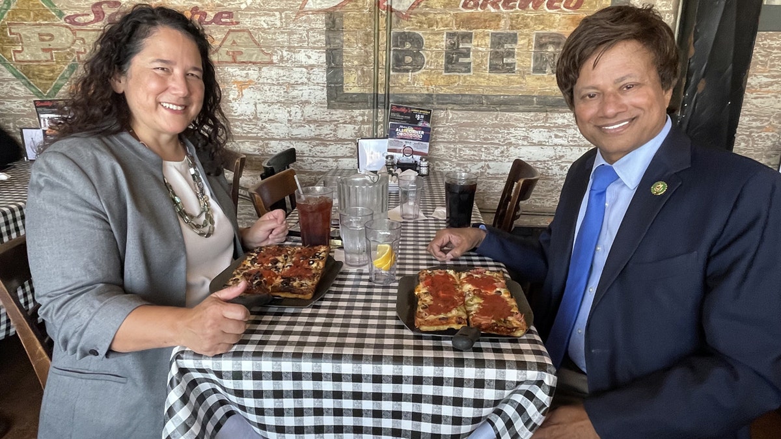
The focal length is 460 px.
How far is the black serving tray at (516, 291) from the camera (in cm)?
109.1
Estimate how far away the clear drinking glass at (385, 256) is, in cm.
125.6
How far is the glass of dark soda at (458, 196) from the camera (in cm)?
174.8
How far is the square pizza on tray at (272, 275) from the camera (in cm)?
122.3
